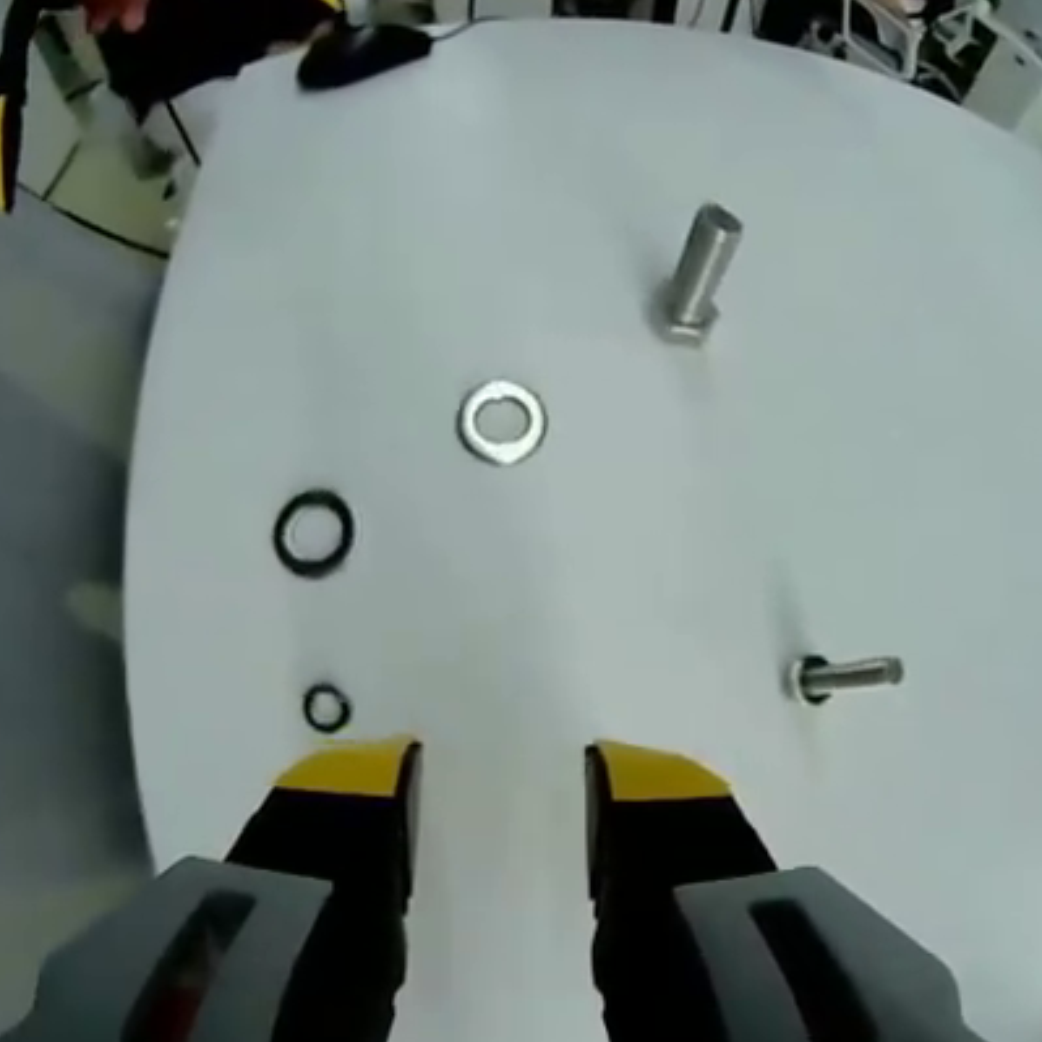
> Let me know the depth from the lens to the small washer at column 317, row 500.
~21.0cm
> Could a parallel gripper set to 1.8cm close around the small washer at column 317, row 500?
no
